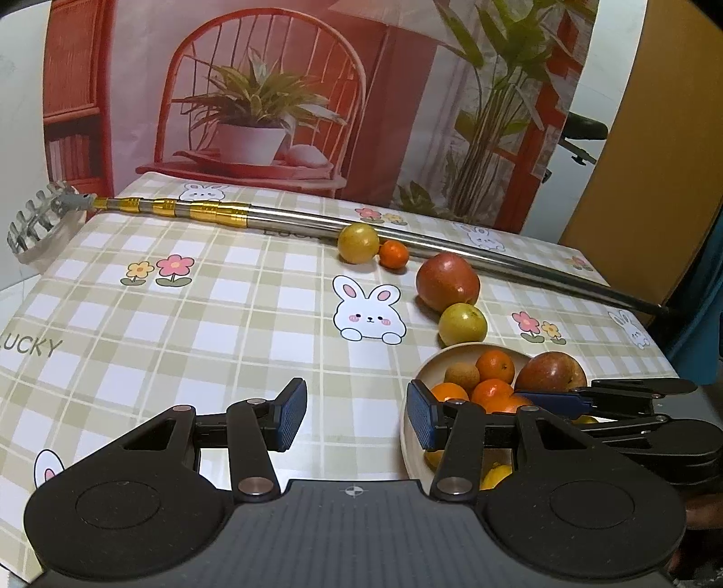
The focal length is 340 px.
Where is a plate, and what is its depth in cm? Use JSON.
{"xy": [433, 370], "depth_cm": 26.5}
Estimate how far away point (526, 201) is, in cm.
78.6
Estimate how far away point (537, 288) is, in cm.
45.9
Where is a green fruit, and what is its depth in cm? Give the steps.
Location: (463, 323)
Endpoints: (459, 302), (464, 342)
Span in the image = sqrt((464 - 459)^2 + (342 - 302)^2) = 40 px
Actual span: about 3.8 cm
Distance = focal length * actual span / span in the image = 340 * 3.8 / 40 = 32.3 cm
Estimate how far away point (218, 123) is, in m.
0.568
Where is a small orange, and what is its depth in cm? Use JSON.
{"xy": [493, 364], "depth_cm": 26.9}
